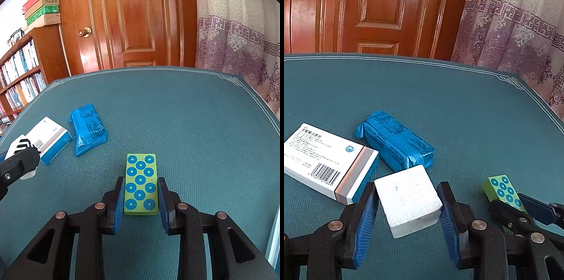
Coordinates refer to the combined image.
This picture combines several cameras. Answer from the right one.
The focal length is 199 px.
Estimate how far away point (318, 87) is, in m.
0.313
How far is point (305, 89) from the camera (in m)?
0.303
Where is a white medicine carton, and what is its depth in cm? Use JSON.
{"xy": [326, 160], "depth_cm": 18.2}
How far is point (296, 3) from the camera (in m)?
0.576
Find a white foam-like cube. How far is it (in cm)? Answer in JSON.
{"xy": [408, 201], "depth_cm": 9.9}
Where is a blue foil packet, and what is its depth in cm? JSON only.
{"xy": [396, 144], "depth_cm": 21.1}
